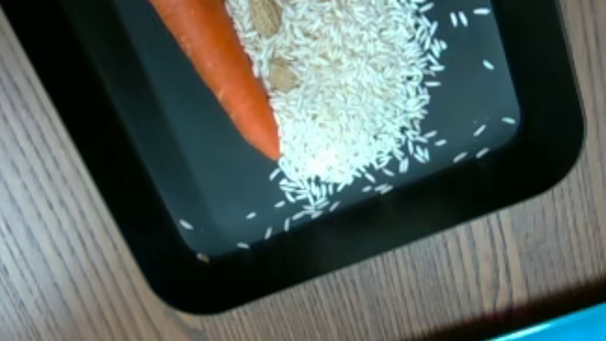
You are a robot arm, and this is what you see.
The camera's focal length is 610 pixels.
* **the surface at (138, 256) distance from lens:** 0.25 meters.
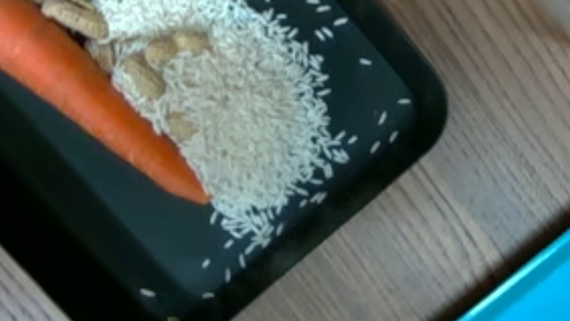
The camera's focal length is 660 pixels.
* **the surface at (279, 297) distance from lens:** 0.33 meters.
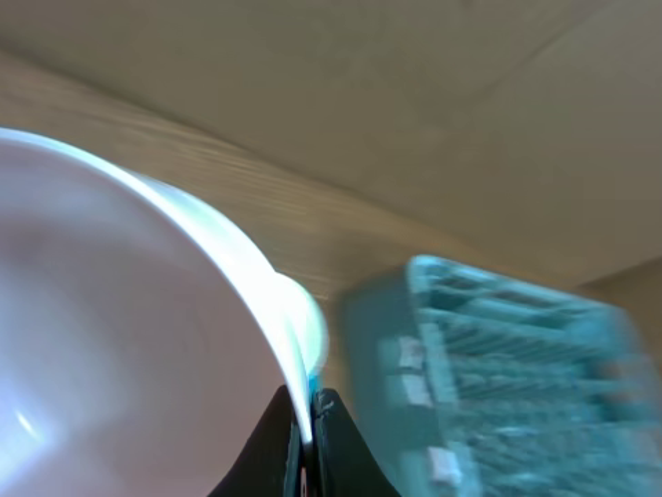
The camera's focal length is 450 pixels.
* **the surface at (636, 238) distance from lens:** 0.76 meters.
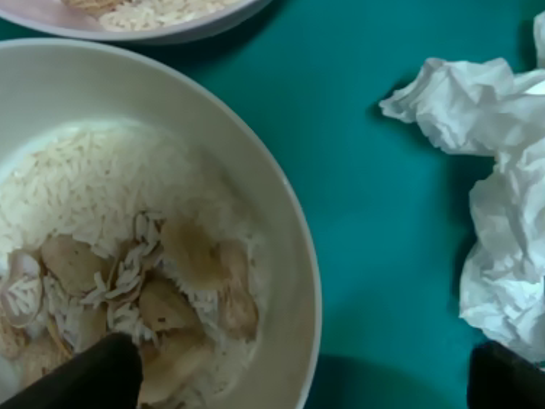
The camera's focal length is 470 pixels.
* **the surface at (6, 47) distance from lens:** 0.10 meters.
